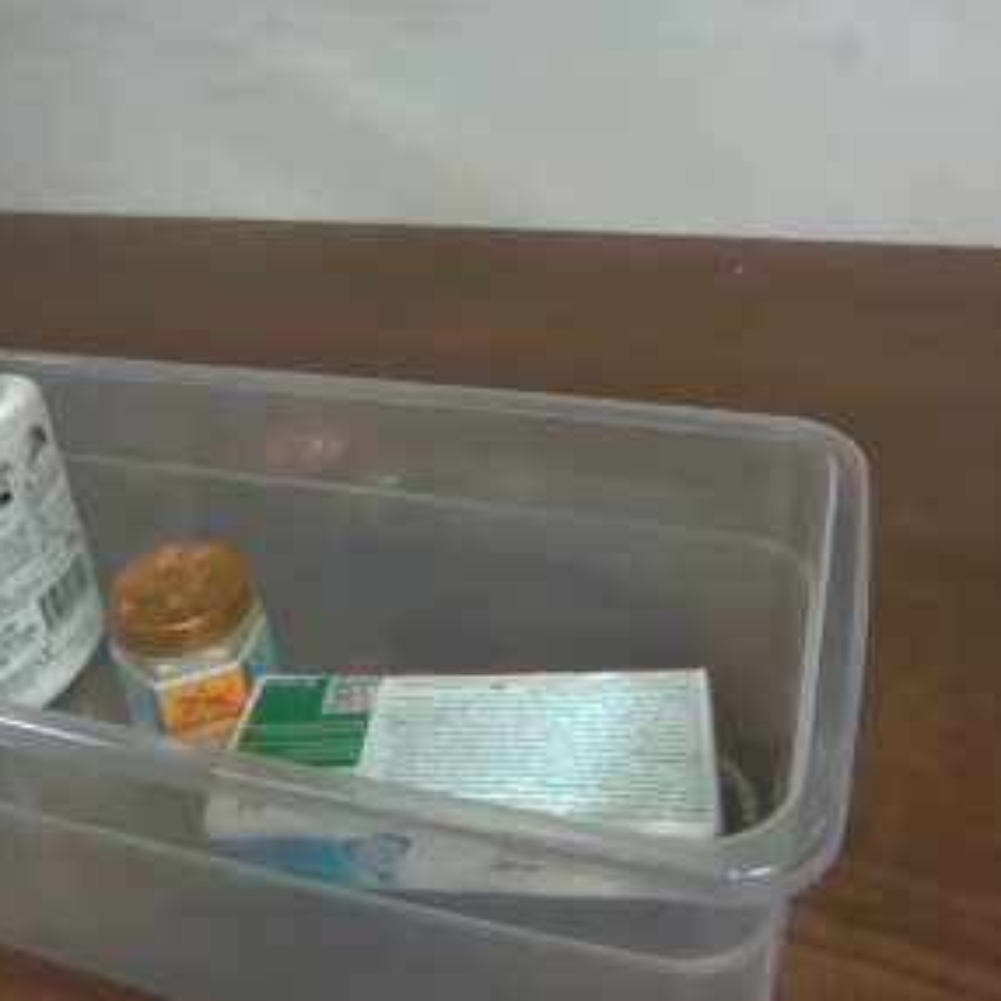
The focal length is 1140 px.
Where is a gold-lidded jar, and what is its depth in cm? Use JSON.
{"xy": [190, 631], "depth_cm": 30.4}
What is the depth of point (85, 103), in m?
0.73
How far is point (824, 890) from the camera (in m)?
0.27
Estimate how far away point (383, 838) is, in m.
0.20
